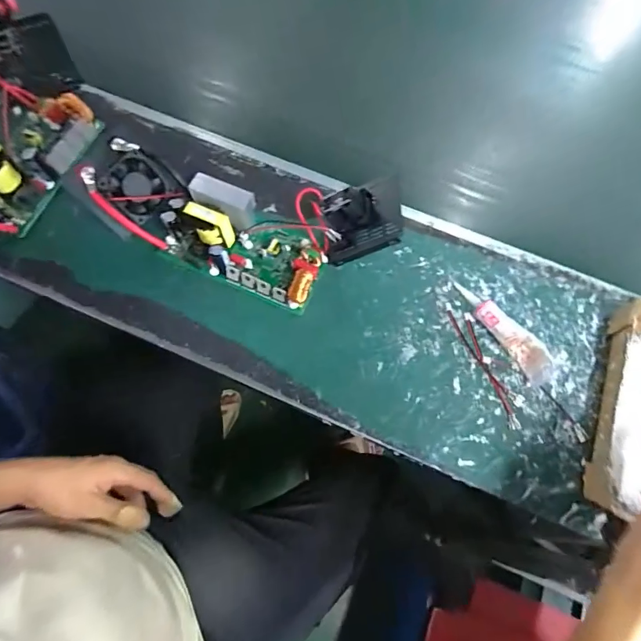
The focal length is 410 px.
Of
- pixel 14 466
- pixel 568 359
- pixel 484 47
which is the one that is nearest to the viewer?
pixel 14 466

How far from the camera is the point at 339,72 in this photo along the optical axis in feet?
4.255

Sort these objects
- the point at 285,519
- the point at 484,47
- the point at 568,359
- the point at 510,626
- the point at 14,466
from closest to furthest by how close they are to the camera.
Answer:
the point at 14,466 < the point at 568,359 < the point at 285,519 < the point at 510,626 < the point at 484,47

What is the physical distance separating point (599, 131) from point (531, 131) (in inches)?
7.27

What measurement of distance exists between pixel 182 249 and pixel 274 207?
12.4 cm

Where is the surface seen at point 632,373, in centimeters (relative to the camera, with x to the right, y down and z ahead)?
(34.9, 6.0, 45.3)

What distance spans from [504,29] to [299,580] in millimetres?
1303

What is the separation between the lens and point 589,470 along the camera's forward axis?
1.356ft

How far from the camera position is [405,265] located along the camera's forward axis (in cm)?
50.2

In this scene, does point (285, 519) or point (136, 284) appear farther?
point (285, 519)

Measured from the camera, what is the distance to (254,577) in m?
0.513

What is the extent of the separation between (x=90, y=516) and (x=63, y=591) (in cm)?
7.6

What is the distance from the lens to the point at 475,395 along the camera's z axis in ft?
1.458

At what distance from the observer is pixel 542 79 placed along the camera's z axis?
1.121 meters

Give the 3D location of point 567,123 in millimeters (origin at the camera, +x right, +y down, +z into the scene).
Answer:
(707, -562, 1191)

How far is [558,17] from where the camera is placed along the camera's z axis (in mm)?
999

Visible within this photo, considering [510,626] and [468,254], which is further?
[510,626]

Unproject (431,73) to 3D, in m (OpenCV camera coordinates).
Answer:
(0.312, -0.691, 1.182)

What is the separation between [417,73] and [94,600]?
52.35 inches

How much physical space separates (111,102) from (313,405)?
518 millimetres

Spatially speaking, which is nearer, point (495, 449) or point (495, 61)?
point (495, 449)

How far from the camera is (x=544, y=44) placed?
1.046m

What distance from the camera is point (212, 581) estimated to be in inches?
19.90
